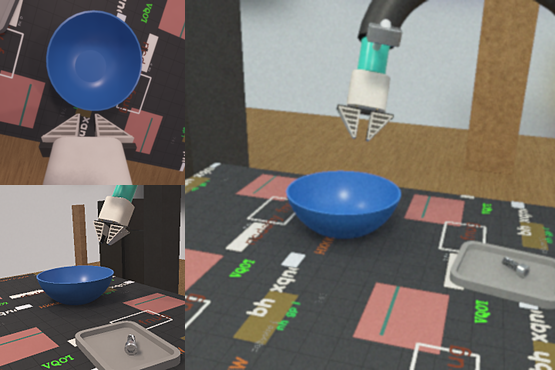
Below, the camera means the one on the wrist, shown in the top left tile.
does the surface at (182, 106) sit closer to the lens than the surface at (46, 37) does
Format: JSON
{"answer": false}
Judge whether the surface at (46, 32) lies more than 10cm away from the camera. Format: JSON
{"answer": true}
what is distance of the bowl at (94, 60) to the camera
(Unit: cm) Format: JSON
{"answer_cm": 27.7}
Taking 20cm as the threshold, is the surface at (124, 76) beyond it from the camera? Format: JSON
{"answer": true}
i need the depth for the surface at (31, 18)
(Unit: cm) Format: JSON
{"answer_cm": 24.5}
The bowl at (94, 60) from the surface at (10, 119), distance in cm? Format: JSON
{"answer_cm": 23.3}
